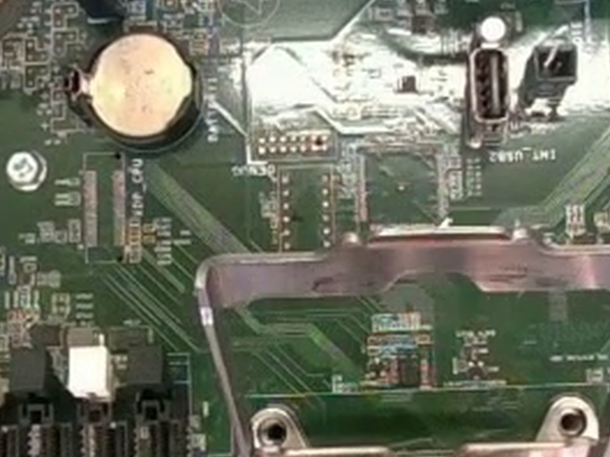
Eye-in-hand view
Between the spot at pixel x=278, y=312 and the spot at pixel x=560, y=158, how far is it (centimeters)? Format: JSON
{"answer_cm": 6.1}
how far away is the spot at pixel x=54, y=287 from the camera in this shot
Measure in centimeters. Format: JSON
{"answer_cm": 17.9}
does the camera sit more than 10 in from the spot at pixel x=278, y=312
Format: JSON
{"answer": false}
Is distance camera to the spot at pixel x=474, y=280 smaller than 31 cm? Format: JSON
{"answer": true}
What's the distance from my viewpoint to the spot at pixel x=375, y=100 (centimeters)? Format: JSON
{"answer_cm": 18.0}
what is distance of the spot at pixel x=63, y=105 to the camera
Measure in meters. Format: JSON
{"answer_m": 0.186}
